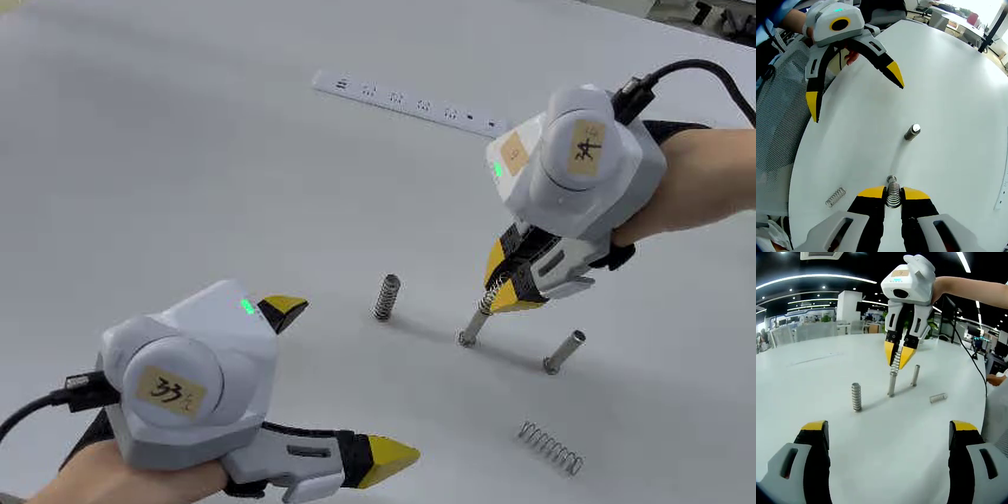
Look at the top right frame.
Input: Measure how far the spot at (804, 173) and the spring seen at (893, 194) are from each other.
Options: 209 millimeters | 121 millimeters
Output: 209 millimeters
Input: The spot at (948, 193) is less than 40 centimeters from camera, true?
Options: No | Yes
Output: Yes
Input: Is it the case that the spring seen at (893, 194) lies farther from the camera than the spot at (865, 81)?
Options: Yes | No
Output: No
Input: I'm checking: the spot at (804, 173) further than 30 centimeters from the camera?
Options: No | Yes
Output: No
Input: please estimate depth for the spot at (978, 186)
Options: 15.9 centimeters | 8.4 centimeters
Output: 15.9 centimeters
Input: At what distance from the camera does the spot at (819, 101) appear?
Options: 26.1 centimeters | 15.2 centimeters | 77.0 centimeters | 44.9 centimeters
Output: 15.2 centimeters
